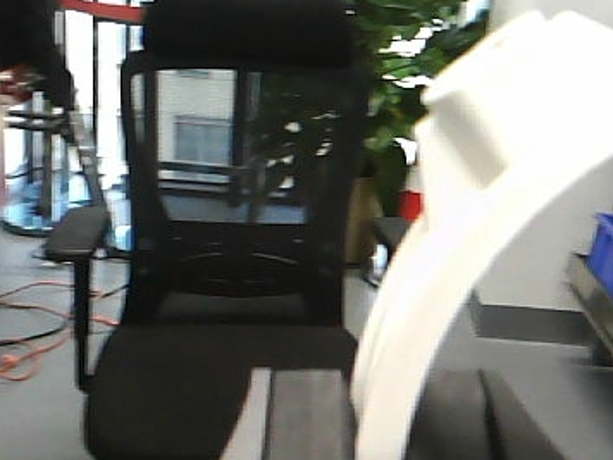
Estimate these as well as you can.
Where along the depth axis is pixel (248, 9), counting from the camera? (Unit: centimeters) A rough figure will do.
The camera is 158 cm from pixel (248, 9).
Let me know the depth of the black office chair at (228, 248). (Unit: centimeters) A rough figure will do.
I'd say 168 cm.
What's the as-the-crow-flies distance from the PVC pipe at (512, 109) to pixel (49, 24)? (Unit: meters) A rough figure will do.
About 2.11 m apart.
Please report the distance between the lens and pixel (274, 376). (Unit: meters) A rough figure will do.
I'd estimate 0.10 m.
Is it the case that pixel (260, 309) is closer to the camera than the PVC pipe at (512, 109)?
No
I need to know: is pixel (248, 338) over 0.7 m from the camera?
Yes
